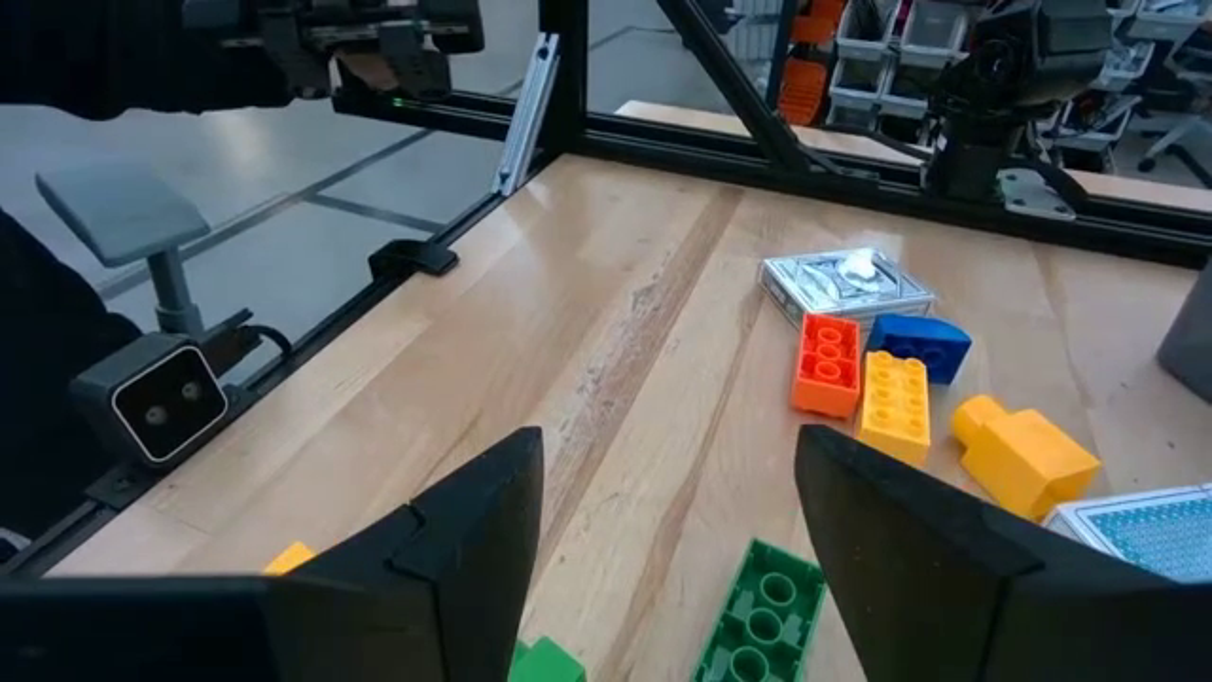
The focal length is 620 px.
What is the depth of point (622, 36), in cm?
398.5
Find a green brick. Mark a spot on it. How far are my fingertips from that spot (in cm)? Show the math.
Where the fingertips would meet: at (668, 448), depth ≈ 10.9 cm
Green brick: at (769, 607), depth ≈ 22.2 cm
Ahead = object depth - fingertip depth = 22.2 - 10.9 = 11.3 cm
Right of the fingertips ≈ 4.8 cm
Down from the fingertips ≈ 7.7 cm
Distance = √(ahead² + right² + down²) = √(11.3² + 4.8² + 7.7²) = 14.5 cm
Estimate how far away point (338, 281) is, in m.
1.841
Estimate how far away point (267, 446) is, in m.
0.300
